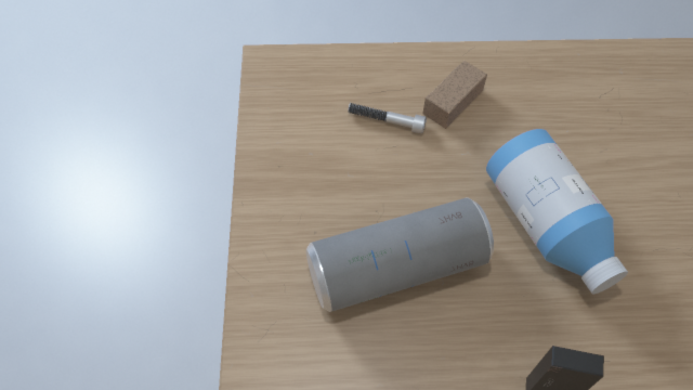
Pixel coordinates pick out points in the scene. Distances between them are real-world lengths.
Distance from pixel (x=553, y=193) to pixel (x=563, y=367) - 13.9 cm
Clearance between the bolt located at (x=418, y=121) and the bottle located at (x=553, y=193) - 7.0 cm
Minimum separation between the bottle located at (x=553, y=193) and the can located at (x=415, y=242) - 3.1 cm
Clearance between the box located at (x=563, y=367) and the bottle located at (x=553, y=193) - 6.5 cm
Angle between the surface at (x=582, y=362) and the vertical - 90°
